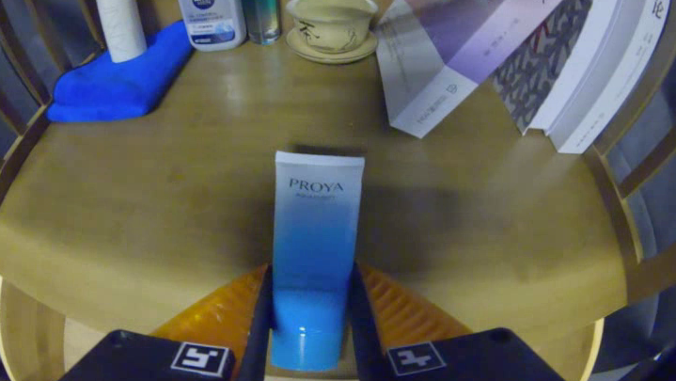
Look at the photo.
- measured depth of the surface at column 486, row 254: 15.0 cm
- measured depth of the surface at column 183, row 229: 15.3 cm
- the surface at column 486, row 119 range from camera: 21.3 cm
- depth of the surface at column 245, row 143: 19.2 cm
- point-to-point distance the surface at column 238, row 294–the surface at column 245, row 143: 11.9 cm
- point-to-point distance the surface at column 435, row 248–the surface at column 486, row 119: 13.1 cm
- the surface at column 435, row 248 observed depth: 15.3 cm
